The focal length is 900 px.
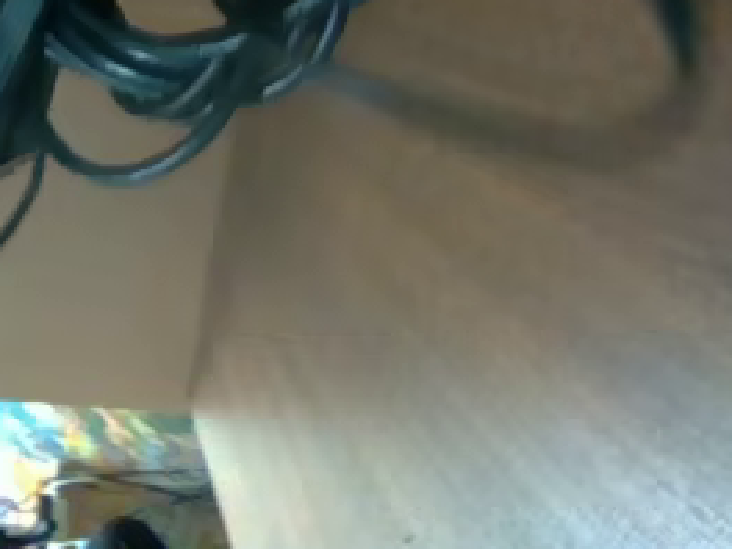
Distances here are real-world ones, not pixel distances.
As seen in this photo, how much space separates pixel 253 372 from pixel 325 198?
0.600ft

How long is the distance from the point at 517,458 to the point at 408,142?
0.628 ft

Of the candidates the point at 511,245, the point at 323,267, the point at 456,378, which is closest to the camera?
the point at 511,245

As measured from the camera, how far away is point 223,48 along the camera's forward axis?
0.23 metres

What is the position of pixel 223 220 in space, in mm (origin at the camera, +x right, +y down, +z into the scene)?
(-140, -52, 865)

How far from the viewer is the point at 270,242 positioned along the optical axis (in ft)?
2.33

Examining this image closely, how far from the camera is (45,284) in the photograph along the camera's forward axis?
0.85 meters

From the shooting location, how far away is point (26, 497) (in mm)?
2504

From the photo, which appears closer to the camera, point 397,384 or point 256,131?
point 397,384

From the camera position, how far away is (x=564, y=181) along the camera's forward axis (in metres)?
0.35

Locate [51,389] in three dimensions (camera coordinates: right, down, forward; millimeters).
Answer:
(-325, 119, 888)

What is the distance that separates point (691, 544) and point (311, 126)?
16.98 inches

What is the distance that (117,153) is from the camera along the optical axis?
830 mm

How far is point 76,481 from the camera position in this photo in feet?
8.33

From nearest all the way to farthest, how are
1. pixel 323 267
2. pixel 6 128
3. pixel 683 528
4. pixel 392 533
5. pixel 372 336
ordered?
pixel 6 128, pixel 683 528, pixel 392 533, pixel 372 336, pixel 323 267

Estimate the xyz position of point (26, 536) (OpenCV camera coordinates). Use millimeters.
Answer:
(-943, 731, 2370)

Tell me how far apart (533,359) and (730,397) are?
3.80 inches

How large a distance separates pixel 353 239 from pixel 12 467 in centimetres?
226.1

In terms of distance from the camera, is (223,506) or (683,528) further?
(223,506)

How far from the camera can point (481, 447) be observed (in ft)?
1.25

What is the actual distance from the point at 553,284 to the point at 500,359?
43 millimetres

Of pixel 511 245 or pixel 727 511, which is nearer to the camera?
pixel 727 511

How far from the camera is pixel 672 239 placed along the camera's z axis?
29.4 cm
